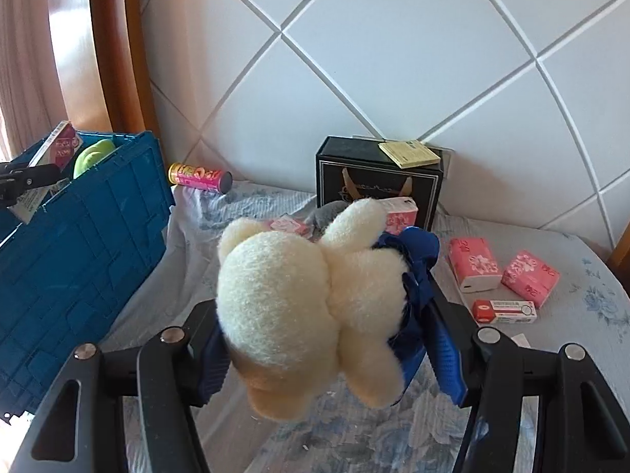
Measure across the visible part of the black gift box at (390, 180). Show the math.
Physical size ≈ 28.2 cm
Endpoints: (315, 164), (440, 191)
Size in the image = √((440 - 315)² + (191 - 164)²) = 128 px
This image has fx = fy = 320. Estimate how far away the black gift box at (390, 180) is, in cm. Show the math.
Distance from the camera = focal length × physical size / size in the image = 320 × 28.2 / 128 = 70.5 cm
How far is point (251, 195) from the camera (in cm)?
88.3
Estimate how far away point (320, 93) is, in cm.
75.4
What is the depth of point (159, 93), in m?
0.89
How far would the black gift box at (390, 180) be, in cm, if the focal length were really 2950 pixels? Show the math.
Distance from the camera = focal length × physical size / size in the image = 2950 × 28.2 / 128 = 649.9 cm
